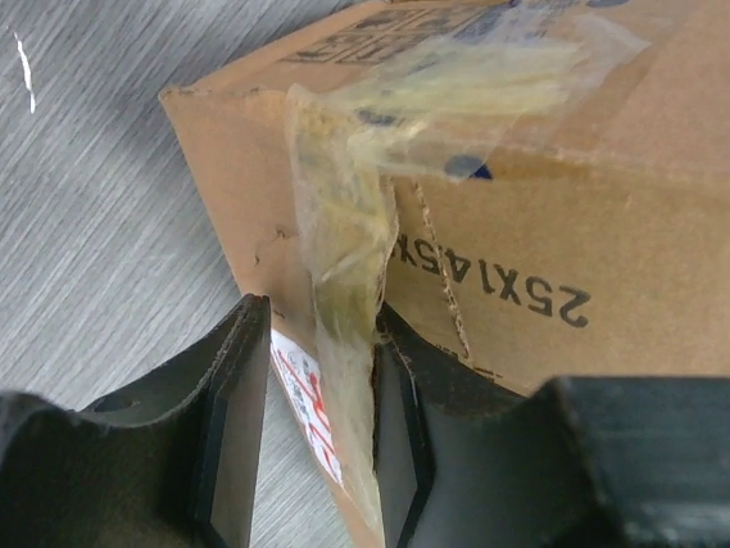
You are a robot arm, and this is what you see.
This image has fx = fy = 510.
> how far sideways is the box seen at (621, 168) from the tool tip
4.5 cm right.
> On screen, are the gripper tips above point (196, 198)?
No.
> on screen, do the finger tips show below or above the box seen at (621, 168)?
Below.
